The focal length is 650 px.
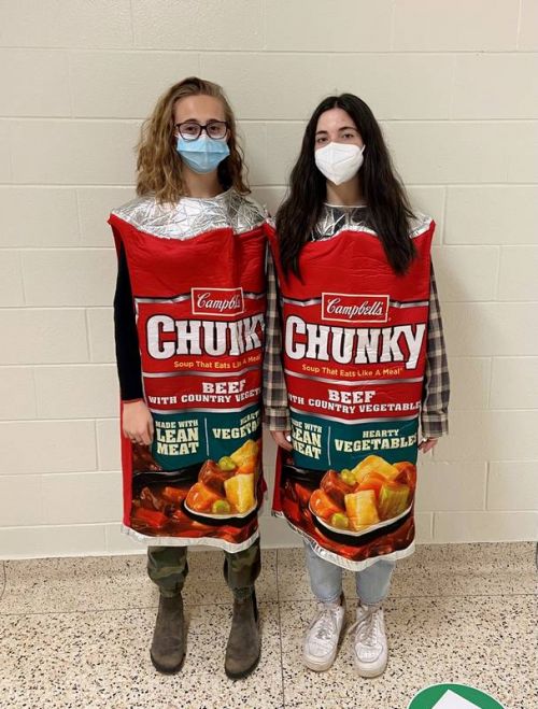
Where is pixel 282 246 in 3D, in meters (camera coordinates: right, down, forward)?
(0.03, -0.26, 1.57)

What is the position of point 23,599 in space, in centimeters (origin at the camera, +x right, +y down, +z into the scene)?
(-77, 77, 203)

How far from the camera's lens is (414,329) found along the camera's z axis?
1.57 metres

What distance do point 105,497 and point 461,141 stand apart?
5.01 feet

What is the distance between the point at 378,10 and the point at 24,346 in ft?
4.53

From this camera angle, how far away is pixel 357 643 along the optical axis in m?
1.77

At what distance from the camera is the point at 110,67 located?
1.76 m

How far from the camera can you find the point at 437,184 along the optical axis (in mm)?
1864

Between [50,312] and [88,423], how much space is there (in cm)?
36

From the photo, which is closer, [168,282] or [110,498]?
[168,282]

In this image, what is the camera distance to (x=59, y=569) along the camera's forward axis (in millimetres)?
2098

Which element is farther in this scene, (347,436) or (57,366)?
(57,366)

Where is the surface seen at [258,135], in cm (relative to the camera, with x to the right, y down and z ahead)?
(-3, -62, 182)

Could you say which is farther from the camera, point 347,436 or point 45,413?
point 45,413

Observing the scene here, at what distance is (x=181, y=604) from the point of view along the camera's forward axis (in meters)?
1.84

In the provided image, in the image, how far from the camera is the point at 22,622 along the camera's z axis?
1.94 meters

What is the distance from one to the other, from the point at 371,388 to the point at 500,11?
110 cm

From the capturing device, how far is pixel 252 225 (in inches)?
62.6

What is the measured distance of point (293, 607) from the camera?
199 centimetres

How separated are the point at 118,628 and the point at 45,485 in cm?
50

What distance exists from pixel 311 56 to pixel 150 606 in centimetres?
168
